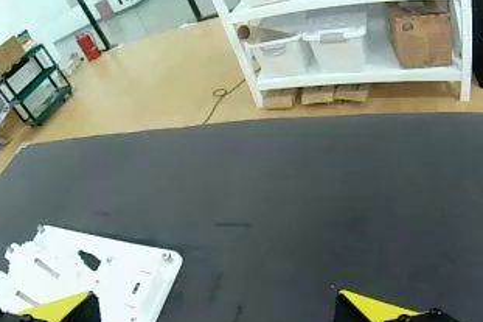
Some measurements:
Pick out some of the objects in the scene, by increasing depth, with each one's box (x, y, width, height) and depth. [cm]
- brown cardboard box: [387, 2, 65, 66], 113.1 cm
- white plastic bin: [303, 9, 64, 64], 130.3 cm
- white plastic bin: [245, 33, 64, 45], 147.3 cm
- brown cardboard box: [334, 84, 36, 19], 149.3 cm
- brown cardboard box: [301, 86, 34, 20], 153.8 cm
- brown cardboard box: [262, 89, 36, 21], 165.2 cm
- red fire extinguisher: [76, 33, 25, 28], 317.8 cm

